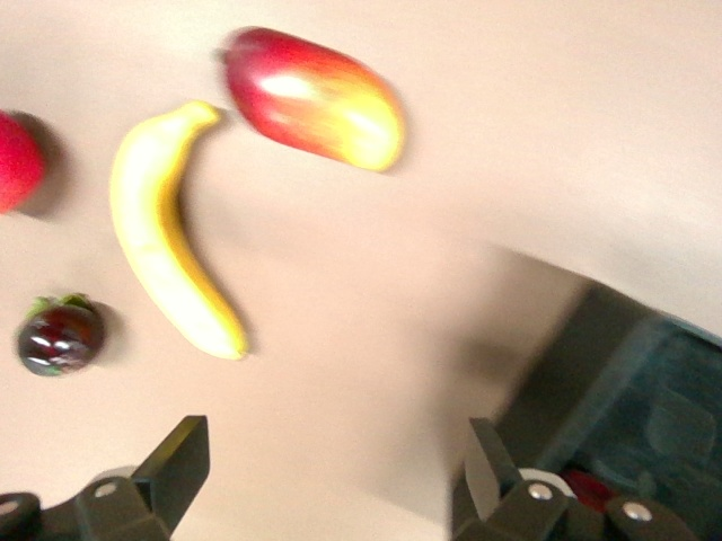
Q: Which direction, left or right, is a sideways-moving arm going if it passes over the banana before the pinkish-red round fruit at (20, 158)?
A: Left
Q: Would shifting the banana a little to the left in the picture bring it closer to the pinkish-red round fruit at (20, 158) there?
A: Yes
